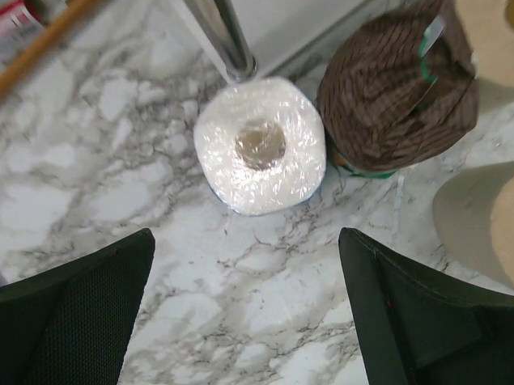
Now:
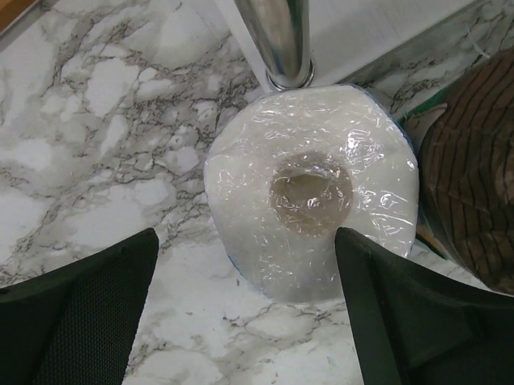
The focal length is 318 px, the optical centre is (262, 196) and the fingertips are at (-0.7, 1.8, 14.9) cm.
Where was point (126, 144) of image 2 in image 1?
[132, 138]
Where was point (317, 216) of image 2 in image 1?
[266, 156]
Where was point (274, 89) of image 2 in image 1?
[234, 81]
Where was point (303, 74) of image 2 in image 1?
[250, 66]
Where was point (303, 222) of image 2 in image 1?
[258, 161]
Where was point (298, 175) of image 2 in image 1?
[251, 132]
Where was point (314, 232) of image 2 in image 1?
[265, 168]
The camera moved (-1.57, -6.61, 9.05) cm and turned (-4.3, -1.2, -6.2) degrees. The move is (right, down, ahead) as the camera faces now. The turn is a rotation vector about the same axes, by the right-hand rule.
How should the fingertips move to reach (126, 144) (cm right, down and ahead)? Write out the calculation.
Same point in image 1: (132, 138)
Lens distortion: small
With the camera's turn undone = (132, 138) rotated by (4.3, 1.2, 6.2) degrees = (146, 100)
Parallax in y = 100 - 144 = -44 px
Pixels from centre = 100 - 196 = -96 px
Depth = (focal length * move down - pixels from centre * move ahead) / parallax = (318 * (-6.61) - (-96) * 9.05) / (-44) = (-2101.98 - (-868.8)) / (-44) = -1233.18 / (-44) = 28.0 cm
Right of the camera = (x - centre x) * depth / focal length = (126 - 262) * 28.0 / 318 = -12.0 cm
Down from the camera = (y - centre y) * depth / focal length = (144 - 196) * 28.0 / 318 = -4.6 cm
Offset = (right, down, depth) - fingertips = (-12.0, -4.6, 28.0) - (-0.7, 1.8, 14.9) = (-11.3, -6.4, 13.1) cm
Is that point where the fingertips would close? no
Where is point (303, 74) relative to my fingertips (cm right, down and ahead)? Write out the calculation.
Same point in image 1: (250, 66)
Lens distortion: small
With the camera's turn undone = (250, 66) rotated by (4.3, 1.2, 6.2) degrees = (272, 37)
Parallax in y = 37 - 74 = -37 px
Pixels from centre = 37 - 196 = -159 px
Depth = (focal length * move down - pixels from centre * move ahead) / parallax = (318 * (-6.61) - (-159) * 9.05) / (-37) = (-2101.98 - (-1438.95)) / (-37) = -663.03 / (-37) = 17.9 cm
Right of the camera = (x - centre x) * depth / focal length = (303 - 262) * 17.9 / 318 = 2.3 cm
Down from the camera = (y - centre y) * depth / focal length = (74 - 196) * 17.9 / 318 = -6.9 cm
Offset = (right, down, depth) - fingertips = (2.3, -6.9, 17.9) - (-0.7, 1.8, 14.9) = (3.0, -8.7, 3.0) cm
Is that point where the fingertips would close? no
